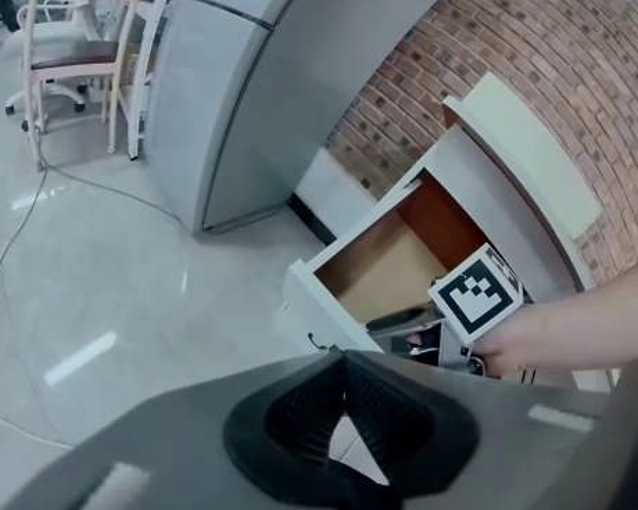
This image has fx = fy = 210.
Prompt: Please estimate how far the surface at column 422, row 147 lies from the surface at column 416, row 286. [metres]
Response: 0.637

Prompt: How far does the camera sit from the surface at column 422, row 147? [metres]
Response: 0.706

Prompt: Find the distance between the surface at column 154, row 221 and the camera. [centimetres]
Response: 70.8

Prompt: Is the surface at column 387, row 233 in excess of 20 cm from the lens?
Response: Yep

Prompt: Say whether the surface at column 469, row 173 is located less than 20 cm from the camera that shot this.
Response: Nope

